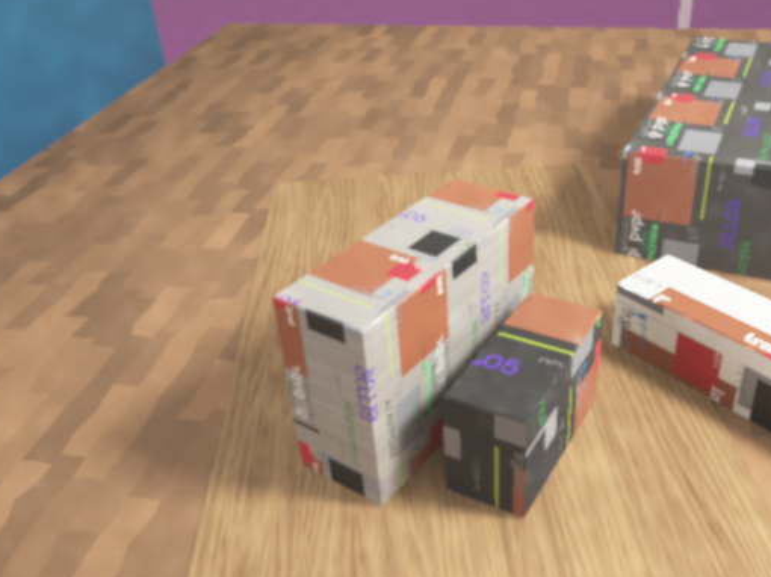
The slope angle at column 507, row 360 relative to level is 0 deg.
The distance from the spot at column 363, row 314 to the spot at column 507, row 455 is 0.08 m.
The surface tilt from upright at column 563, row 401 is 0 deg.
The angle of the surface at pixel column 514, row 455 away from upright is 0 deg.
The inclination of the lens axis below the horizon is 32 deg.
